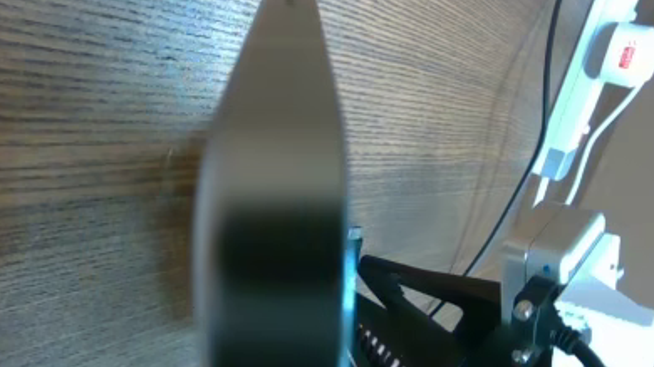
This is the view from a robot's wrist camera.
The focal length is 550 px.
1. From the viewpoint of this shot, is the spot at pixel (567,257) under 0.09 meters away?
No.
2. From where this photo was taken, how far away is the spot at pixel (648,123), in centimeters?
79.8 centimeters.
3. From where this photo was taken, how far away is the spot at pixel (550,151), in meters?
0.508 meters.
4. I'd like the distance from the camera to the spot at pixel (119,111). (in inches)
5.6 inches.
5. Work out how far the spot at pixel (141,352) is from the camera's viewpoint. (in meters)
0.187 meters.
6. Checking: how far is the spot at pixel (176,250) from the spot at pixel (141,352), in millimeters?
40 millimeters.
